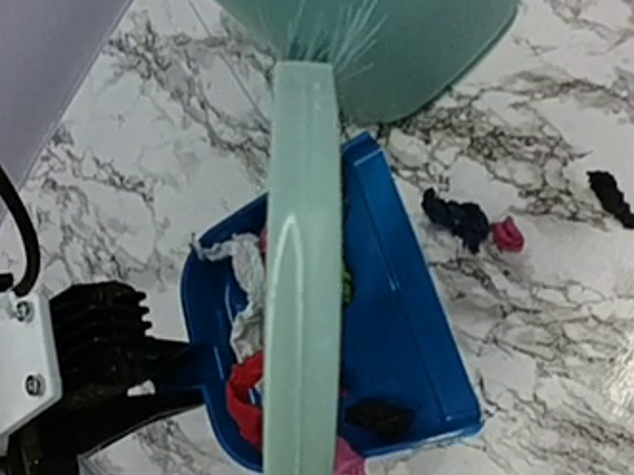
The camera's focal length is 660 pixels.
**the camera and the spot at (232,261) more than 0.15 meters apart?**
yes

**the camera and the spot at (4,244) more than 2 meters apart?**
no

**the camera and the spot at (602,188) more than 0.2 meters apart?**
yes

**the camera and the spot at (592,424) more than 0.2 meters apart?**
yes

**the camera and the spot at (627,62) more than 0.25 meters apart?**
yes

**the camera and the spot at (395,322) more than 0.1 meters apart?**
yes

